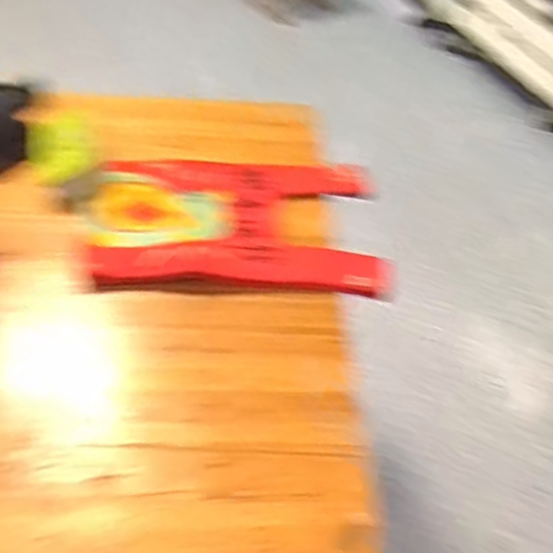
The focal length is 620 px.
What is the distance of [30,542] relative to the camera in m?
0.470

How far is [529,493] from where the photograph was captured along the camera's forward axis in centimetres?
105.6

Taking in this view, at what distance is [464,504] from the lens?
3.447 ft

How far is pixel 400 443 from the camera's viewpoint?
1099 millimetres

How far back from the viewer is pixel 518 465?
1089 millimetres

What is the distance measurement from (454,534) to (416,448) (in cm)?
15.3

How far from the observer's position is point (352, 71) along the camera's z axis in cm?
207.6

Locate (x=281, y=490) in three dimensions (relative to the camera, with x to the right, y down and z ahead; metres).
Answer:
(0.004, 0.183, 0.526)

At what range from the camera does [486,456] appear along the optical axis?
110.3cm

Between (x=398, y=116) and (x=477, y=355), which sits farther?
(x=398, y=116)

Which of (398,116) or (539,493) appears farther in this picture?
(398,116)

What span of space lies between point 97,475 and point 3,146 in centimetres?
53.2

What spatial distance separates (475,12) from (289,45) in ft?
2.136

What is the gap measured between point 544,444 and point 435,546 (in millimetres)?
292

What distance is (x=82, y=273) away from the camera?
0.659m

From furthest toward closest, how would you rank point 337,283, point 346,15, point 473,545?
point 346,15 → point 473,545 → point 337,283

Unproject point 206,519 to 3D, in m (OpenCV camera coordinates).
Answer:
(-0.057, 0.199, 0.502)

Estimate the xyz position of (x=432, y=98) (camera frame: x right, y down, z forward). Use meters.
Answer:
(0.494, -0.563, 1.969)

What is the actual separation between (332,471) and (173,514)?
14.0 centimetres

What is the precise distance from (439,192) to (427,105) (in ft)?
1.158

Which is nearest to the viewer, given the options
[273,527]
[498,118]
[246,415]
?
[273,527]

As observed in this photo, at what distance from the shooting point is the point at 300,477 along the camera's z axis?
534 millimetres

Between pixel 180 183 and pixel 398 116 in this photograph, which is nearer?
pixel 180 183
